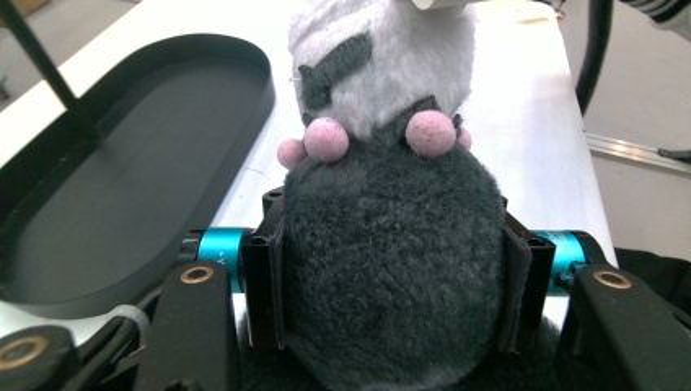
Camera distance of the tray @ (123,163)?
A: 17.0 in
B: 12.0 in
B: 12.0 in
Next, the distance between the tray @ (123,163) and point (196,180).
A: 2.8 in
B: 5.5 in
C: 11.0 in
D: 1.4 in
A: 2.8 in
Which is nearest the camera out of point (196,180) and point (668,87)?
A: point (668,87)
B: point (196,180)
B: point (196,180)
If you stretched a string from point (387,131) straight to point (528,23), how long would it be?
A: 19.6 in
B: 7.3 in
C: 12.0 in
A: 19.6 in
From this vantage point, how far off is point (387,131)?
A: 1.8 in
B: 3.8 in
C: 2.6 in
C: 2.6 in
